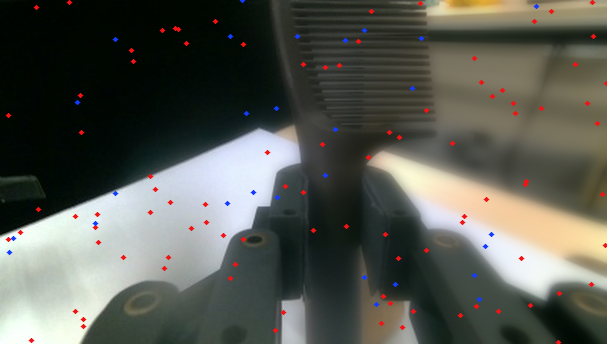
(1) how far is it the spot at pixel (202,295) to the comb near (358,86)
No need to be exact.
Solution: Approximately 7 cm
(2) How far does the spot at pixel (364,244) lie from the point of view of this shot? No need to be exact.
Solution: Approximately 9 cm
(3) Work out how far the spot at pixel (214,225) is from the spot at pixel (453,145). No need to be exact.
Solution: Approximately 182 cm
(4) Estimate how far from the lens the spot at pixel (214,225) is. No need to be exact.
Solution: Approximately 40 cm
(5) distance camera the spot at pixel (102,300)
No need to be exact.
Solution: Approximately 32 cm
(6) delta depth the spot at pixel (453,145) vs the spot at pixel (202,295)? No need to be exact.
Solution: Approximately 182 cm
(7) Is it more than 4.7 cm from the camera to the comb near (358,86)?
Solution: Yes
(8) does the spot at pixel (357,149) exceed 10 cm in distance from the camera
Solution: No
